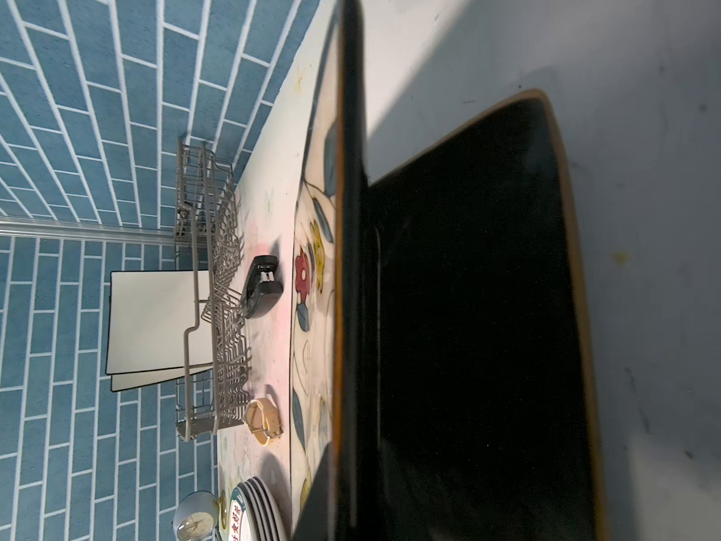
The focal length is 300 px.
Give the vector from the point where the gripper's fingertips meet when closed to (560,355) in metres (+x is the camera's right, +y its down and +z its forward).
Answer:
(0.070, -0.026, 0.011)

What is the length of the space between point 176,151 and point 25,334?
544mm

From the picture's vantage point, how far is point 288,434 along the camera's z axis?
34.5cm

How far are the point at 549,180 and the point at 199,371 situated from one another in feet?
2.491

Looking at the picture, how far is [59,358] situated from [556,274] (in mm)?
955

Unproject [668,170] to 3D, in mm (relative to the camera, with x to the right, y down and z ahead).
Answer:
(92, -28, 95)

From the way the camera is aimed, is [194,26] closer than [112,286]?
Yes

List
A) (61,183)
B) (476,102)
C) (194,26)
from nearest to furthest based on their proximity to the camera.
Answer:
(476,102) → (194,26) → (61,183)

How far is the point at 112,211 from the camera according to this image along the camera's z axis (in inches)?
26.94

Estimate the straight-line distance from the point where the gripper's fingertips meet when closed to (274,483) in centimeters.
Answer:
37.2

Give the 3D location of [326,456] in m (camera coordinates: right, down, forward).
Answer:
(-0.008, 0.039, 0.066)

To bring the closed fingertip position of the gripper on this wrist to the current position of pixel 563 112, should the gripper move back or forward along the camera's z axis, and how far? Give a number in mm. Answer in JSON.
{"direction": "forward", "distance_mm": 26}

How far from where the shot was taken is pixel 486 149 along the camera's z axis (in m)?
0.125

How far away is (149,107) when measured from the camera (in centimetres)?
43.0

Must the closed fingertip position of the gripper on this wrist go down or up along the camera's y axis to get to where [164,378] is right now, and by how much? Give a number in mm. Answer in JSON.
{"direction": "down", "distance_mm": 180}

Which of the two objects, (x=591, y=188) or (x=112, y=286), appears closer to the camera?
(x=591, y=188)

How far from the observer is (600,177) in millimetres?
109

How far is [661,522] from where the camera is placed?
0.302 feet

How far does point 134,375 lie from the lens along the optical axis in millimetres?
653

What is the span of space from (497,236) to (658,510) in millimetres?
93

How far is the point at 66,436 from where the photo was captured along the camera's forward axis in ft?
2.109

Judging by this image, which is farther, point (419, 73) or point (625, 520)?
point (419, 73)

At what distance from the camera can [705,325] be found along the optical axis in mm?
87

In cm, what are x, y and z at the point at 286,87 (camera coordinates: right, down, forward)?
(-9.1, -20.7, 37.4)

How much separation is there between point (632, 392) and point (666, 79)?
9.1cm

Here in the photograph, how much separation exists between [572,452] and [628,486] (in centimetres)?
1.9

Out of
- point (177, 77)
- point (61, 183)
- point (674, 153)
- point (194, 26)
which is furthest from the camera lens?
point (61, 183)
